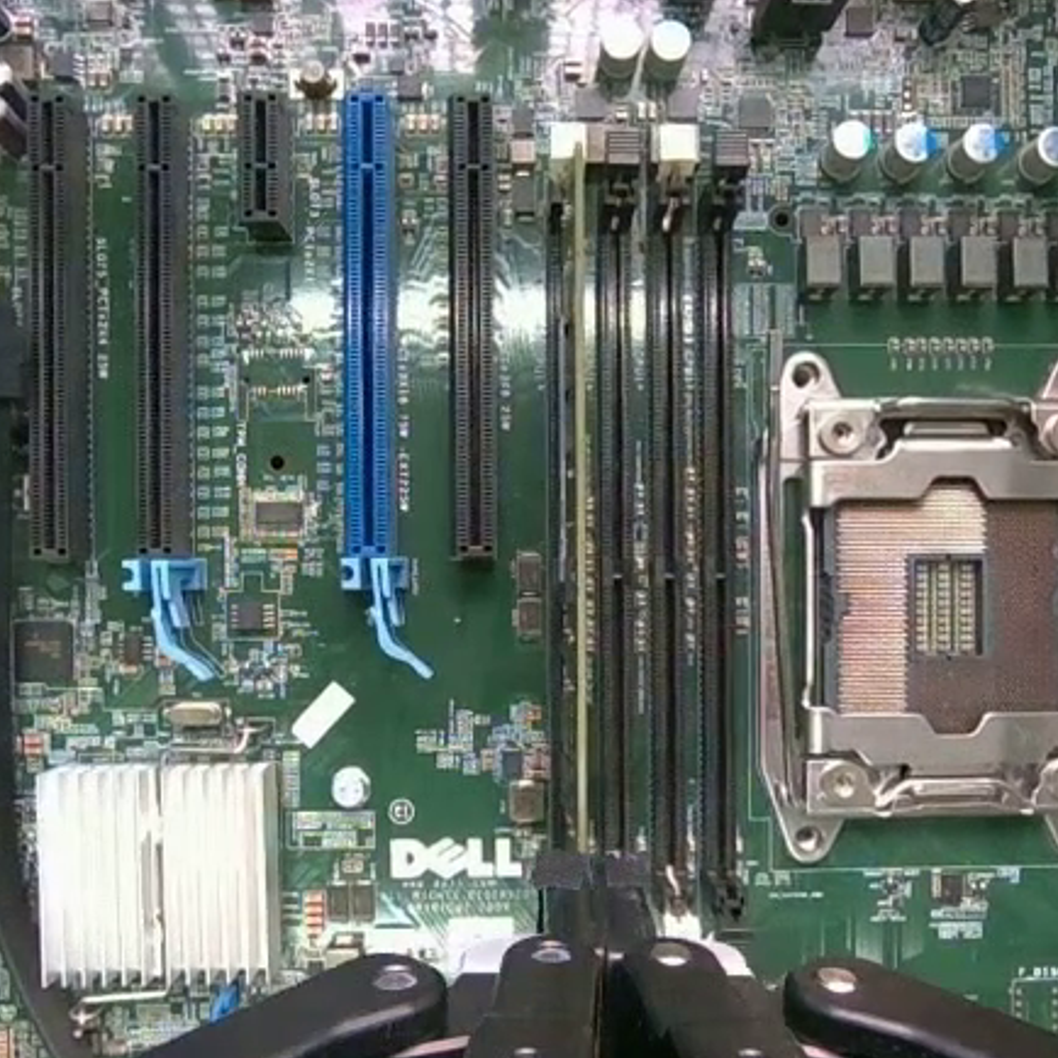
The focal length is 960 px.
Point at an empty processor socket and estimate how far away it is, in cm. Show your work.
Pixel: (947, 605)
Edge pixels: (941, 400), (948, 812)
Apparent size = sqrt((948 - 941)^2 + (812 - 400)^2) = 412 px
Real size ≈ 8.3 cm
Distance from the camera = focal length * real size / apparent size = 960 * 8.3 / 412 = 19.3 cm
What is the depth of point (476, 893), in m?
0.20
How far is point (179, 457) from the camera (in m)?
0.19
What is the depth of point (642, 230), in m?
0.19
